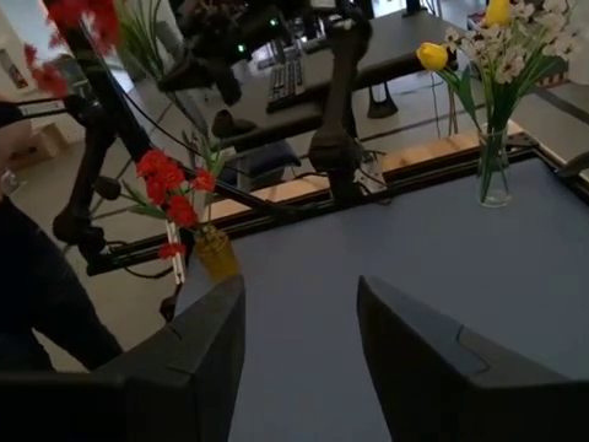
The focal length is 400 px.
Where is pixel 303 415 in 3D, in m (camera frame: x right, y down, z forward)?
(0.011, 0.248, 0.507)

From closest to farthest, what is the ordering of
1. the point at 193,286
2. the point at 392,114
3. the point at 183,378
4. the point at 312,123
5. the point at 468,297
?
the point at 183,378 < the point at 468,297 < the point at 193,286 < the point at 312,123 < the point at 392,114

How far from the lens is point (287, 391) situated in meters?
0.542

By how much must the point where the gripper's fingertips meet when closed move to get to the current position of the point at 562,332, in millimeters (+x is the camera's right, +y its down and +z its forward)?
(324, 117, 397)

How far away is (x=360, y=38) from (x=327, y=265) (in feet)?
1.509

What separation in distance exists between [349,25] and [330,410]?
0.704 meters

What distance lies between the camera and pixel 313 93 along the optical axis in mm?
1214

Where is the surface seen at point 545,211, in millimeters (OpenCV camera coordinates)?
(411, -15, 679)

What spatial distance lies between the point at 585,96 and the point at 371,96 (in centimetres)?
145.2

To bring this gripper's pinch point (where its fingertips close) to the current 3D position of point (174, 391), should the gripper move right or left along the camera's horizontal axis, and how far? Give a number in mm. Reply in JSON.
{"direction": "left", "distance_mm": 18}

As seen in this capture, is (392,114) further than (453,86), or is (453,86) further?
(392,114)

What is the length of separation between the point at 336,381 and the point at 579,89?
294.0 cm

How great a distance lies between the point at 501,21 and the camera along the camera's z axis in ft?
1.873

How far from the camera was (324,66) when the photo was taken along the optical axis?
1.286 meters

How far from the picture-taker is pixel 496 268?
0.615 m

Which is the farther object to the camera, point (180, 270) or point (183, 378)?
point (180, 270)

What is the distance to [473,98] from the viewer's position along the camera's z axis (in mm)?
643

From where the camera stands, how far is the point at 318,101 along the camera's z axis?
4.013 feet

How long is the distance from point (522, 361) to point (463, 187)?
791mm

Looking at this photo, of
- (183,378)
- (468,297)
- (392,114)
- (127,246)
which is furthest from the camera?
(392,114)

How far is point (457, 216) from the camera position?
0.731 meters

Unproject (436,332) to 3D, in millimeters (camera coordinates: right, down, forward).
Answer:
(25, 20, 74)

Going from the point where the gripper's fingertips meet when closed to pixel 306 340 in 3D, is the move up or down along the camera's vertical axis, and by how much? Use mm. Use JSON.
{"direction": "down", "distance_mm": 162}

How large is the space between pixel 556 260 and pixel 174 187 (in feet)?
1.835

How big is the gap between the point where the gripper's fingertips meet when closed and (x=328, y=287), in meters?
0.579

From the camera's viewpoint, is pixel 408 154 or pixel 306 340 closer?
pixel 306 340

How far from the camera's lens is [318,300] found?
66.1 cm
